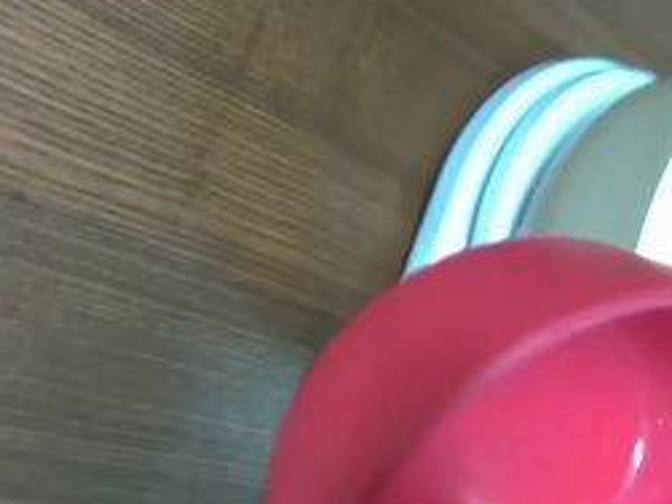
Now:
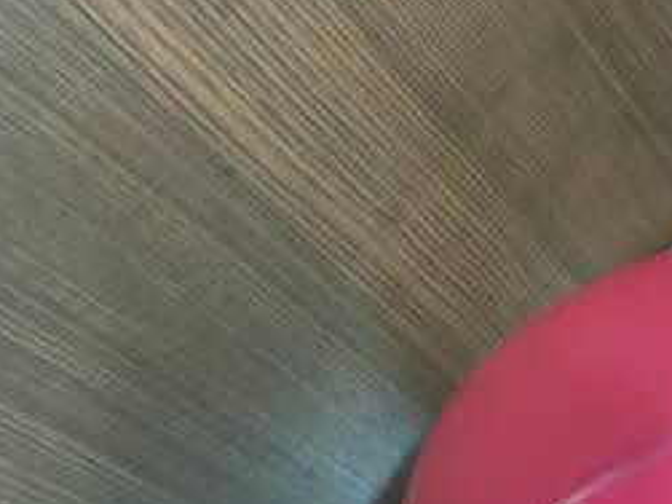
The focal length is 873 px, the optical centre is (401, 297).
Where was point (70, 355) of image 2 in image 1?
out of view
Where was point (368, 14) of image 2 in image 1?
[95, 0]
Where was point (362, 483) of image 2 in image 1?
[265, 431]
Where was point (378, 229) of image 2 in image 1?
[188, 198]
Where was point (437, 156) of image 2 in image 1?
[218, 111]
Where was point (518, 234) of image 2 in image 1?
[323, 155]
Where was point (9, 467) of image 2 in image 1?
out of view
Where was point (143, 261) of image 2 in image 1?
out of view
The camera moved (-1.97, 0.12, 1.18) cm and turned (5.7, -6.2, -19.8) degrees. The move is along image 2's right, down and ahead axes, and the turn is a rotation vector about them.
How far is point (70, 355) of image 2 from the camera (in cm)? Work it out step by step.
Match in image 1: out of view, so can't triangulate
Depth ≈ 22.3 cm
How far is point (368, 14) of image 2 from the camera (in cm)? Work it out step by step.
Match in image 1: (95, 0)
Lens distortion: small
With the camera's turn undone = (95, 0) rotated by (-5.7, 6.2, 19.8) degrees = (300, 34)
Disparity in x = 300 − 368 = -68 px
Pixels from centre = 300 − 401 = -101 px
Depth = (focal length × move right − pixels from centre × move ahead) ÷ disparity = (873 × (-1.97) − (-101) × 1.18) ÷ (-68) = (-1719.81 − (-119.18)) ÷ (-68) = -1600.63 ÷ (-68) = 23.5 cm
